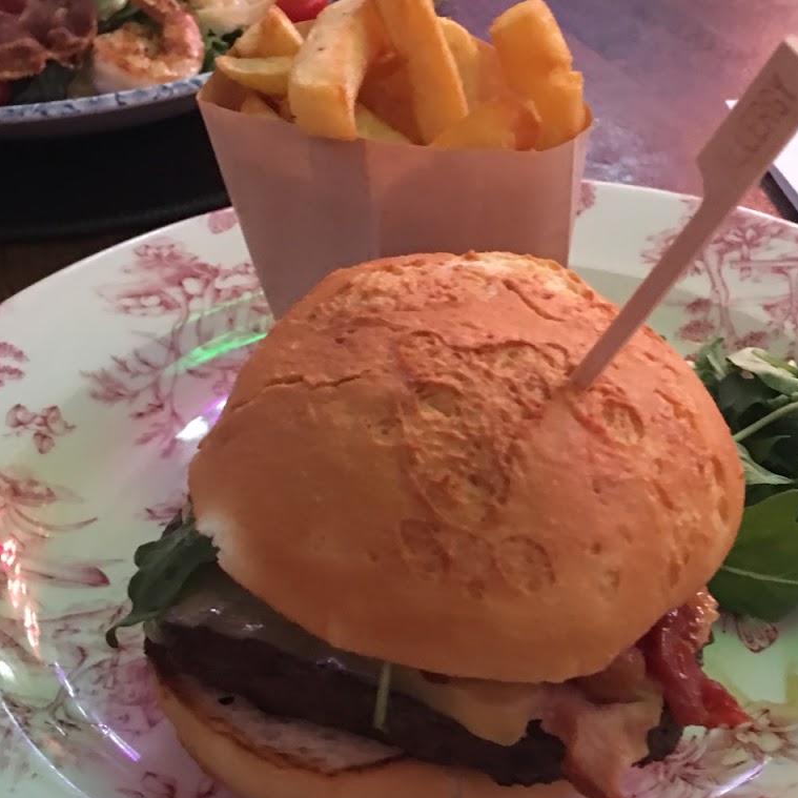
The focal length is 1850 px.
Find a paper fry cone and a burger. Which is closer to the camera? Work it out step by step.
Paper fry cone: at (384, 198), depth ≈ 46.9 cm
Burger: at (445, 552), depth ≈ 36.8 cm
Compare the depths: 36.8 < 46.9
Answer: burger
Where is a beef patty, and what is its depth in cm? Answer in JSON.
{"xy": [354, 707], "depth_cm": 38.6}
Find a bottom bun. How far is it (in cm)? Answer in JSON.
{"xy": [333, 770], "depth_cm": 38.3}
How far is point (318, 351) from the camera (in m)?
0.400
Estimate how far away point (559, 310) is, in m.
0.407
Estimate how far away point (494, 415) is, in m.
0.379
